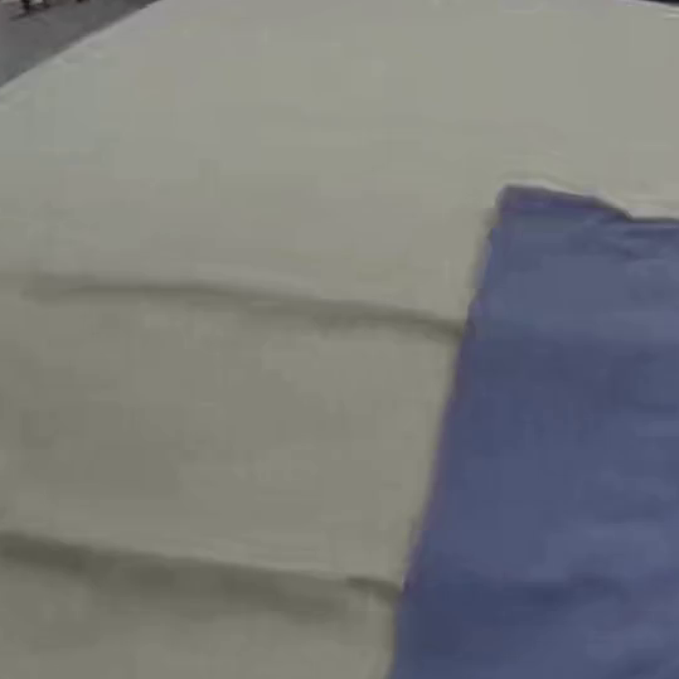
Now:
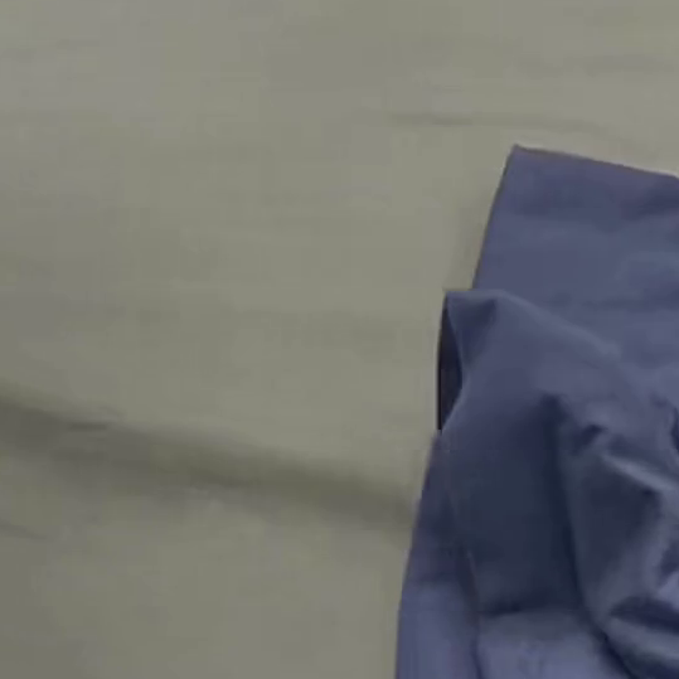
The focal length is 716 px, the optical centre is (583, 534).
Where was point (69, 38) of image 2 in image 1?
[200, 113]
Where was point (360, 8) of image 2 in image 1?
[411, 104]
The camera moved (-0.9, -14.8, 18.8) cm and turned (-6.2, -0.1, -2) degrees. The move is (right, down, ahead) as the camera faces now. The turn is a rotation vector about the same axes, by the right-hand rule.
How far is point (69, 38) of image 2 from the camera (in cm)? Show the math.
Match in image 1: (200, 113)
Lens distortion: too large to triangulate
Depth ≈ 33.1 cm
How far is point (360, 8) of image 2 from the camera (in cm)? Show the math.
Match in image 1: (411, 104)
Lens distortion: too large to triangulate
Depth ≈ 35.4 cm
